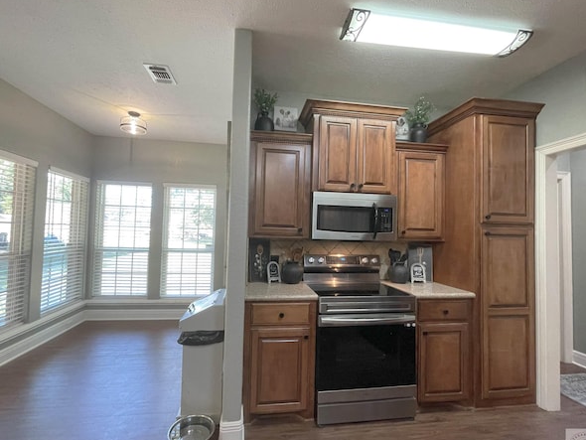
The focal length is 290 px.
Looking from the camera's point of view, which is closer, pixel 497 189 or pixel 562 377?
pixel 497 189

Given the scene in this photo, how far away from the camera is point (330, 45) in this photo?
2128 mm

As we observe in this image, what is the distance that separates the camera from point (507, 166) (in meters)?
2.40

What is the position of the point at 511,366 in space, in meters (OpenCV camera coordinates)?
(1.74, 1.18, 2.31)

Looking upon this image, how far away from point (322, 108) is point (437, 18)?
3.13 ft

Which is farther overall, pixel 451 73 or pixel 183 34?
pixel 451 73

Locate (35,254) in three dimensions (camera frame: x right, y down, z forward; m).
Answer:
(-3.05, 0.41, 3.29)

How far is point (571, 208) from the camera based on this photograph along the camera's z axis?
10.7 feet

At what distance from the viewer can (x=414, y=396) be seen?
85.1 inches

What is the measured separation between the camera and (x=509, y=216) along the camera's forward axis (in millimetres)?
2378

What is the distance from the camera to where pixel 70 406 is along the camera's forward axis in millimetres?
2155

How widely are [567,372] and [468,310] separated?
1724 millimetres

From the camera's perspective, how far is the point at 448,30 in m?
1.92

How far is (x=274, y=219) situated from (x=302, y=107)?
1227 mm

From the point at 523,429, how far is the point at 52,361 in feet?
14.0

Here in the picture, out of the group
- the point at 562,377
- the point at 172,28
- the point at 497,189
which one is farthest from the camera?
the point at 562,377

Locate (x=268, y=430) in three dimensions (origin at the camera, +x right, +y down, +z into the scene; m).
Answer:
(-0.17, 1.48, 1.98)

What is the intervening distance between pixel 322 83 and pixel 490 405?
3061 mm

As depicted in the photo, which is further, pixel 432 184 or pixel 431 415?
pixel 432 184

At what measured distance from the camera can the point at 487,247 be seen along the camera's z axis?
7.69 ft

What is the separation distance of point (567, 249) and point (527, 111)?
1792mm

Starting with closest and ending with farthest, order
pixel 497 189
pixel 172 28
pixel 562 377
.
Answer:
pixel 172 28 < pixel 497 189 < pixel 562 377

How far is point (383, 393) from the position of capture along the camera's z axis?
2.11 m
